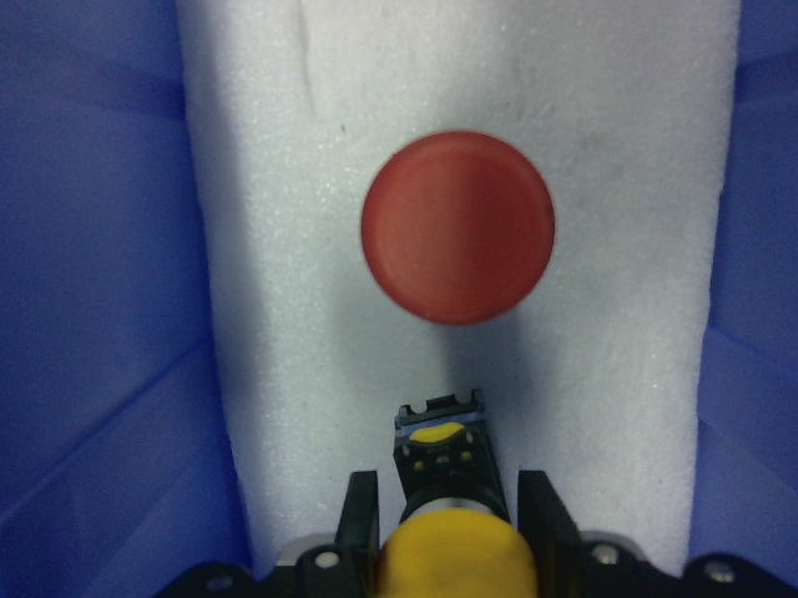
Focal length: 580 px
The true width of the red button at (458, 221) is 37 mm.
